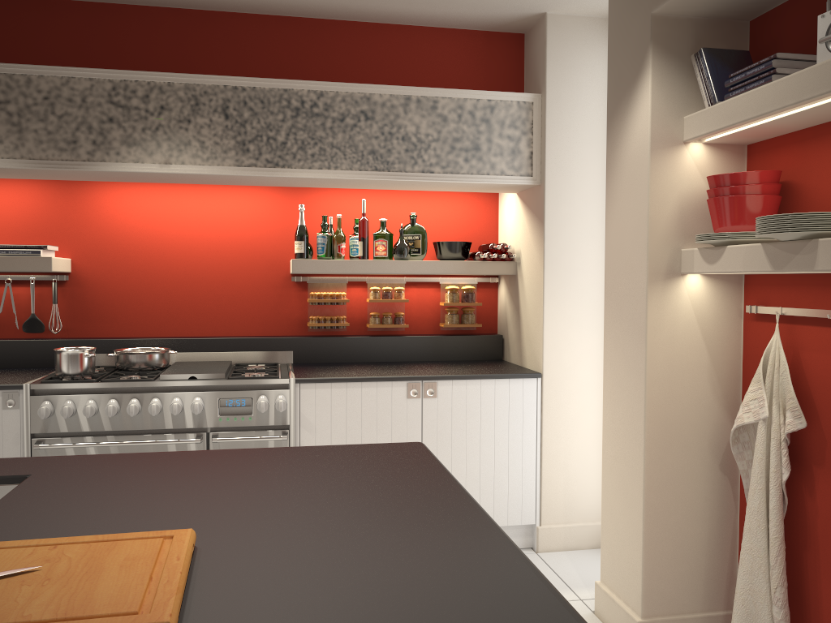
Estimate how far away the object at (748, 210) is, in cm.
273.1
